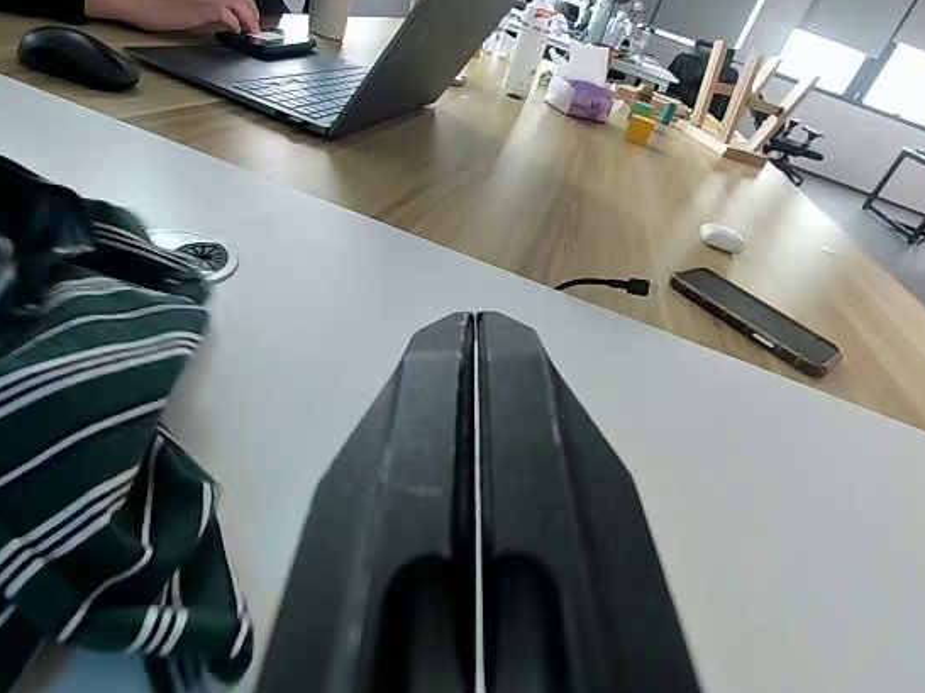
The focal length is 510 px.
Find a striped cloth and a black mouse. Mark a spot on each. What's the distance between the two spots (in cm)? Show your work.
Striped cloth: pixel (66, 526), depth ≈ 12.8 cm
Black mouse: pixel (70, 55), depth ≈ 44.3 cm
Difference across the image ≈ 36.7 cm
Depth difference = 44.3 - 12.8 = 31.5 cm
Distance = √(difference across the image² + depth difference²) = √(36.7² + 31.5²) = 48.4 cm
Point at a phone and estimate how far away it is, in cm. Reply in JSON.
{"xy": [792, 343], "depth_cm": 44.8}
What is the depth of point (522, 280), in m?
0.397
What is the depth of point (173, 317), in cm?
19.5
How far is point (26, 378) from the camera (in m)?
0.137
